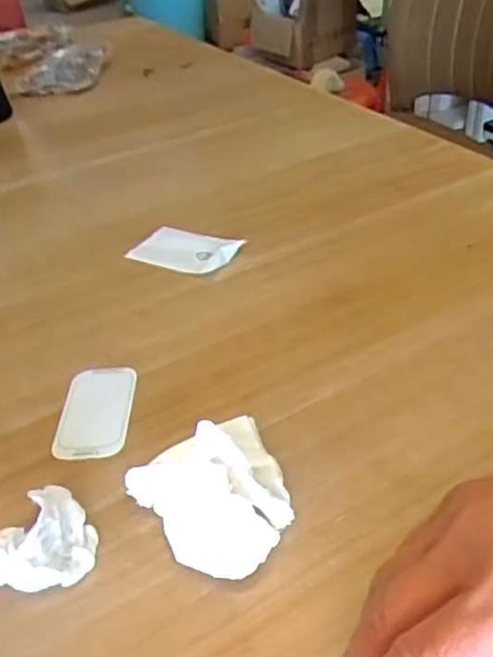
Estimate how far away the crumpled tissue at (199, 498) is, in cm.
30.9
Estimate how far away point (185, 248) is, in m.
0.510
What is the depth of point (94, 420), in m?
0.382
